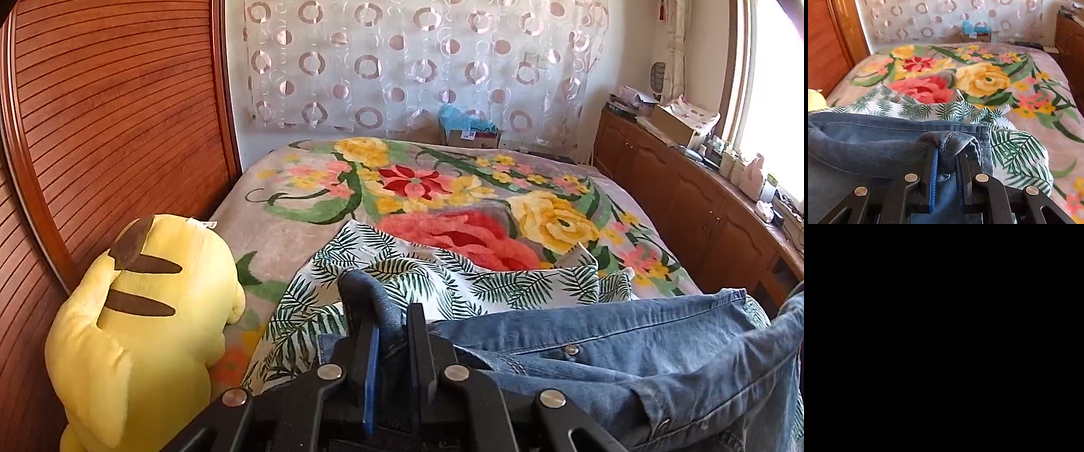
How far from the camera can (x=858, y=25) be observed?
1.72 m

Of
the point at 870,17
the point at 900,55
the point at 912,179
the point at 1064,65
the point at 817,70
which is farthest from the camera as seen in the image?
the point at 870,17

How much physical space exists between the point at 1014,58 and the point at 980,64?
0.820 feet

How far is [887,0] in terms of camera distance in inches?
61.20

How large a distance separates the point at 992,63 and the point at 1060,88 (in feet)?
1.40

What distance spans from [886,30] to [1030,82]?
182.3cm

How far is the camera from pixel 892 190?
0.07 metres

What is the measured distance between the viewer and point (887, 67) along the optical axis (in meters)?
1.01

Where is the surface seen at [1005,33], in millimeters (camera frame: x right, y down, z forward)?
(661, -863, 1633)

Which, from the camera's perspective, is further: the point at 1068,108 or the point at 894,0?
the point at 894,0

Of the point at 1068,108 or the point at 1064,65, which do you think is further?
the point at 1064,65

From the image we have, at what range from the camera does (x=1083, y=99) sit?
3.501 ft

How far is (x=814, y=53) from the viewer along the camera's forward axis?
30.79 inches

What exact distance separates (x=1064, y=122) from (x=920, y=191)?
2.270ft

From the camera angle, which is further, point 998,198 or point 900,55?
point 900,55

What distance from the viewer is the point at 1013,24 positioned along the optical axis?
5.039ft

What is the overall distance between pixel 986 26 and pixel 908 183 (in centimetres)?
189.8

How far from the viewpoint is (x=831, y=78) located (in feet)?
3.17

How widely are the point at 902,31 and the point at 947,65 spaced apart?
123.8 cm

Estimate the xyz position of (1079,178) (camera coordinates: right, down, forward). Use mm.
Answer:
(422, 215, 372)

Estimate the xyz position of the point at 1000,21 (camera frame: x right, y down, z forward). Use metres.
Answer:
(0.593, -0.981, 1.561)

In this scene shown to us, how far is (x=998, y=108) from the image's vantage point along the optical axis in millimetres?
669

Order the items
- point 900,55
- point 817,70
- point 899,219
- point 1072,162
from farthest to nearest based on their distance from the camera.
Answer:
point 900,55, point 817,70, point 1072,162, point 899,219
